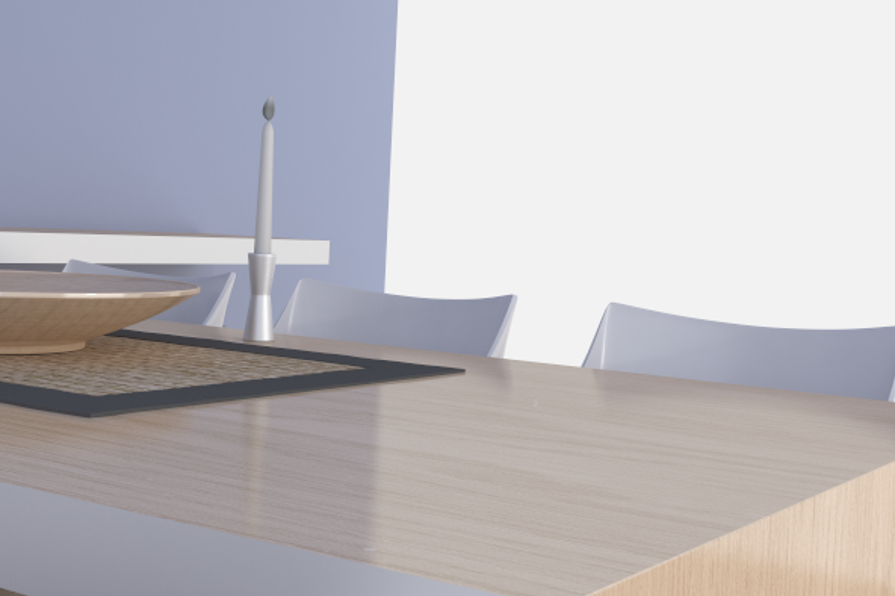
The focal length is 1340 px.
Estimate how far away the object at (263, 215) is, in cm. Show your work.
Edges: (263, 104), (259, 343)
Actual span ≈ 33.9 cm
Span in the image = √((263 − 259)² + (343 − 104)²) = 239 px
Depth = focal length × actual span ÷ span in the image = 1340 × 33.9 ÷ 239 = 190.1 cm
